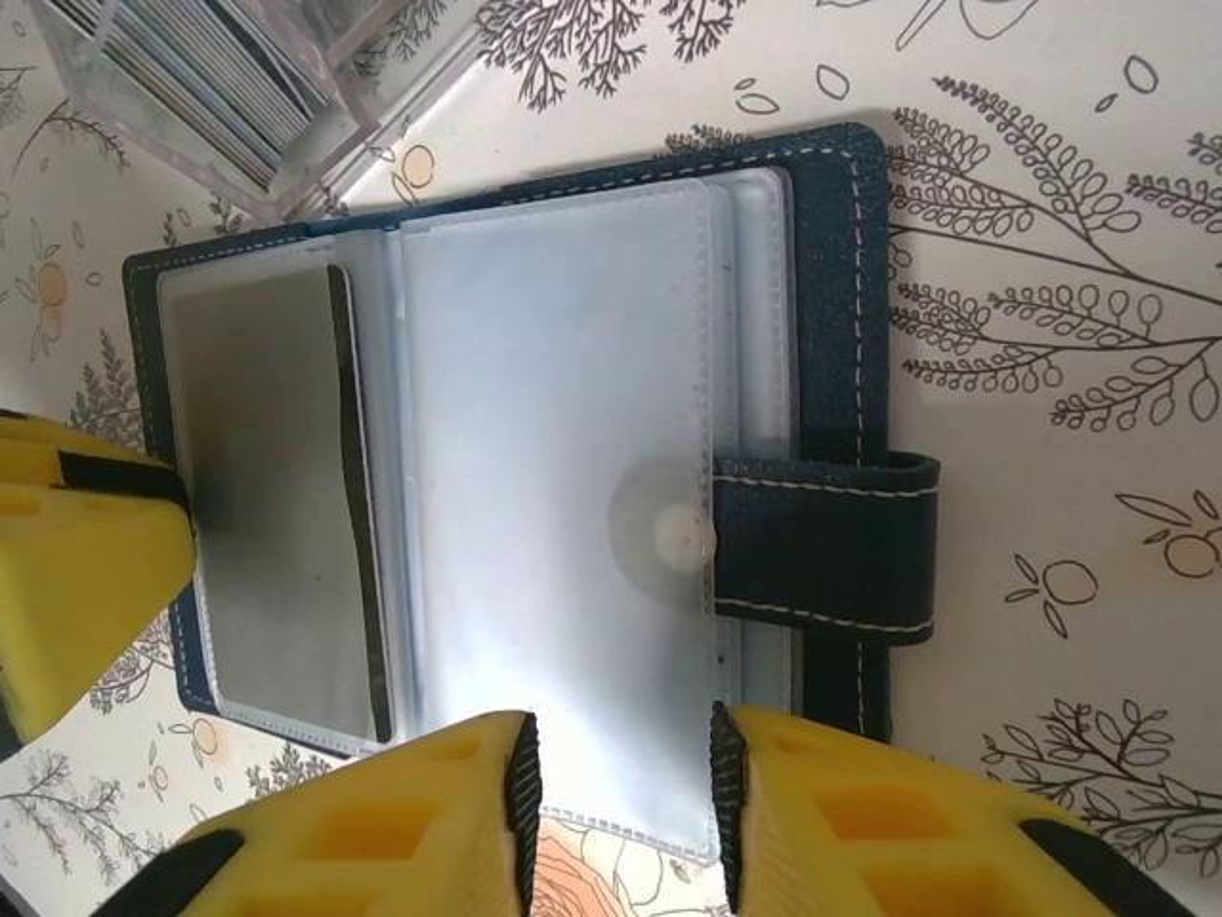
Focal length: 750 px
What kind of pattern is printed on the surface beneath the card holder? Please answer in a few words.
Line-drawn plants and leaves
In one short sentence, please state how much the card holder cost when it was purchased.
The photo cannot show what the card holder cost.
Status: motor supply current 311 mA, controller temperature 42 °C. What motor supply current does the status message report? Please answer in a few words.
311 mA
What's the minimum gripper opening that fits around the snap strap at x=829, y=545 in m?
0.026 m
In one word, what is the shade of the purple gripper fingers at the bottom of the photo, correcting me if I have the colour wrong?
Yellow
